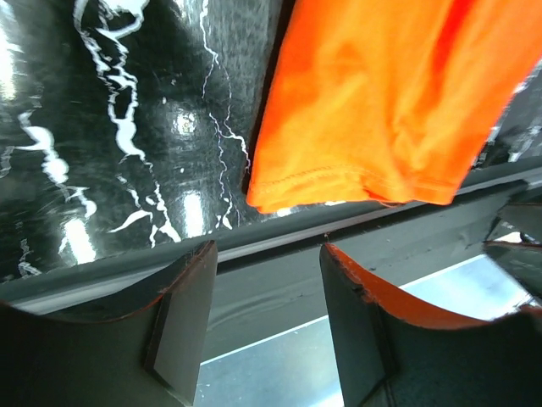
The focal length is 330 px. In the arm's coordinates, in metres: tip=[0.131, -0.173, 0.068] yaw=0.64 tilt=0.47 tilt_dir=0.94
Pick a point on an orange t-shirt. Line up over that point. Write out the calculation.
Orange t-shirt: pixel (390, 91)
Where the gripper would land: (223, 176)
Error right in the image ≈ 0.099 m
Error up in the image ≈ 0.039 m
Image right, in the arm's axes = (cos(yaw), sin(yaw)) = (cos(0.64), sin(0.64)) = (0.802, 0.597)
Image up, in the arm's axes = (-sin(yaw), cos(yaw)) = (-0.597, 0.802)
Move = error right × image right + error up × image up = 0.099 × (0.802, 0.597) + 0.039 × (-0.597, 0.802) = (0.056, 0.090) m
New position = tip + move = (0.131, -0.173) + (0.056, 0.090) = (0.187, -0.083) m
Length of the move = √(0.056² + 0.090²) = 0.106 m
Lined up to begin with (within 0.02 m)? 0.106 ≥ 0.02, so no
